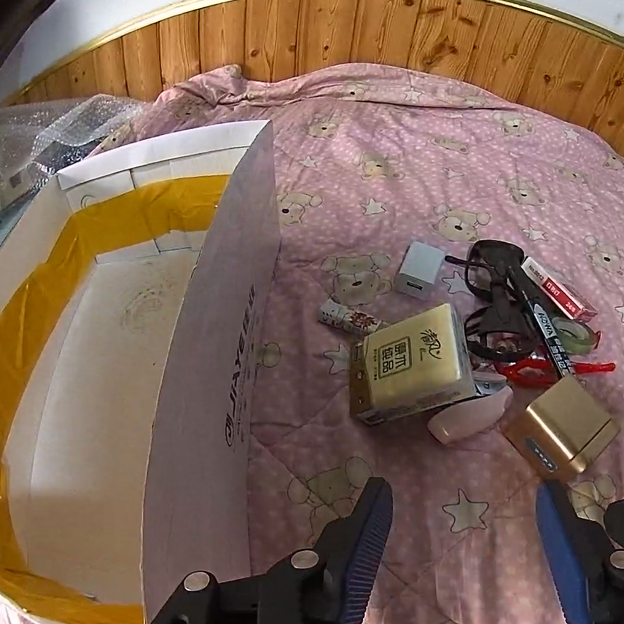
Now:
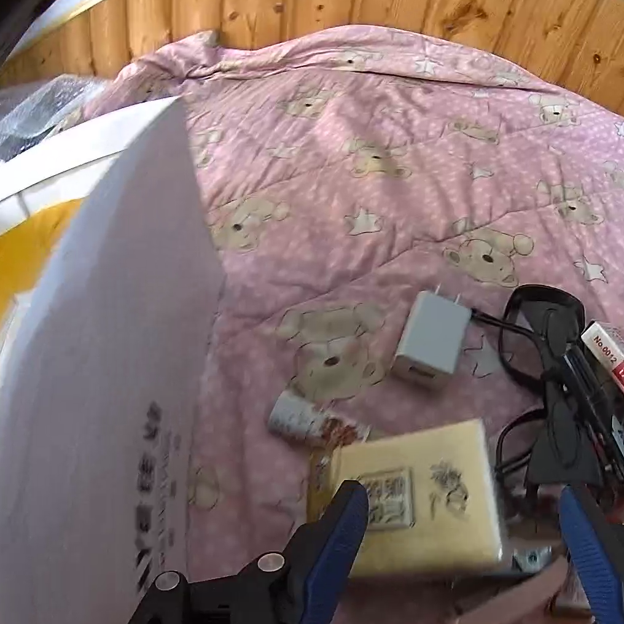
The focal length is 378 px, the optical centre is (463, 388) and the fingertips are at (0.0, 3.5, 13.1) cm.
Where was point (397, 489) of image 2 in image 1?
[401, 349]
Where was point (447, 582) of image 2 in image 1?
[430, 400]
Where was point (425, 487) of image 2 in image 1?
[417, 345]
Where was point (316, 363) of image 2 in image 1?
[347, 284]
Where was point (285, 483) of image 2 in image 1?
[328, 343]
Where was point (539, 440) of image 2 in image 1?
[487, 313]
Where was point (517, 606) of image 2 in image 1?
[477, 417]
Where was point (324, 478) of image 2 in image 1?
[360, 354]
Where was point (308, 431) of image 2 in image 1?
[343, 318]
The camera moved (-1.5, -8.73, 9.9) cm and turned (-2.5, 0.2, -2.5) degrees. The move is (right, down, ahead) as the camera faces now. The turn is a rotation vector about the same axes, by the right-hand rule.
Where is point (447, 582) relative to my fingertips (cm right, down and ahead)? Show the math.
Same point in image 1: (430, 400)
Lens distortion: too large to triangulate
Depth by eye ≈ 15.3 cm
Right of the camera ≈ -0.7 cm
Down from the camera ≈ 8.7 cm
Offset = (right, down, depth) − fingertips = (-0.7, 8.7, 15.3) − (0.0, 3.5, 13.1) = (-0.7, 5.2, 2.2) cm
Between the fingers? no
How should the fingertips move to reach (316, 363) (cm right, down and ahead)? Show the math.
Same point in image 1: (347, 284)
Lens distortion: too large to triangulate
Depth by eye ≈ 18.2 cm
Right of the camera ≈ -7.5 cm
Down from the camera ≈ -1.3 cm
Offset = (right, down, depth) − fingertips = (-7.5, -1.3, 18.2) − (0.0, 3.5, 13.1) = (-7.5, -4.8, 5.1) cm
Between the fingers? no
